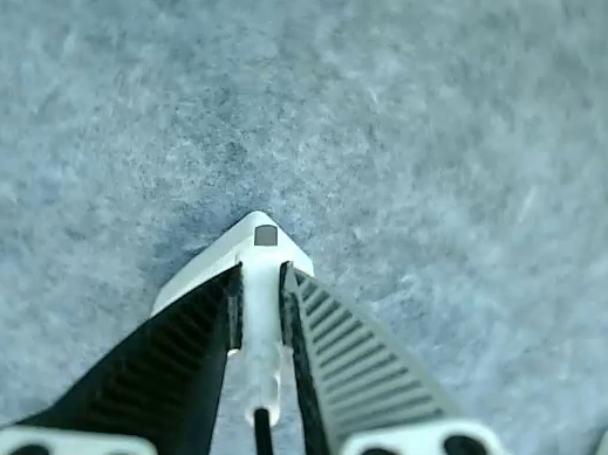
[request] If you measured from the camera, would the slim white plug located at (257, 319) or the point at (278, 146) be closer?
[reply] The slim white plug located at (257, 319)
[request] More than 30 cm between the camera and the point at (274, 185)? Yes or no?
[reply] No
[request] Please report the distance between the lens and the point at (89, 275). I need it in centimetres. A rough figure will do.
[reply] 18 cm
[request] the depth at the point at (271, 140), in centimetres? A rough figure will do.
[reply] 16 cm
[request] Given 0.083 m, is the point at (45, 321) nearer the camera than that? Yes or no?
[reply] No
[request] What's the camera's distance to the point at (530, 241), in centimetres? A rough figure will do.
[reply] 19 cm
